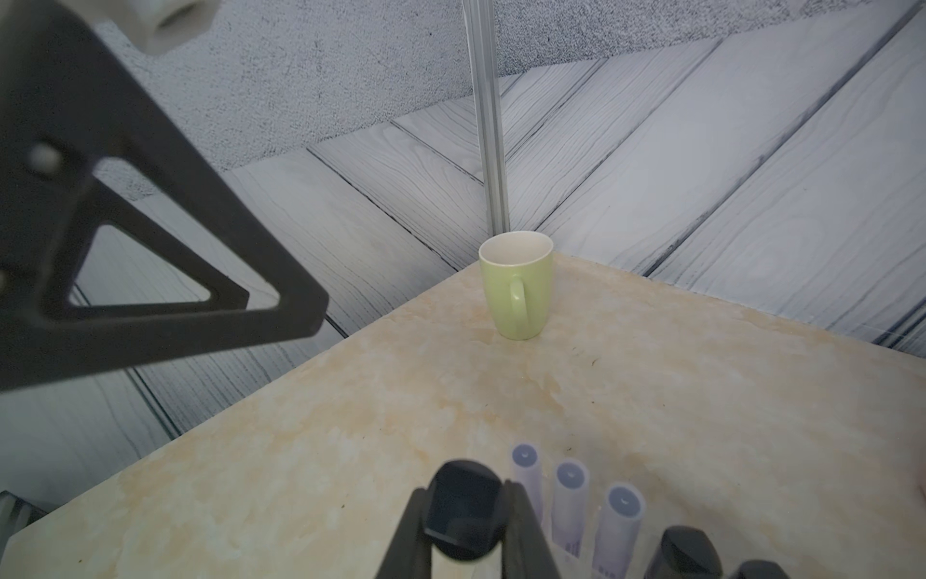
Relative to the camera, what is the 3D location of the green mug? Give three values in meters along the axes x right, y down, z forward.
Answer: (0.057, -0.022, 0.320)
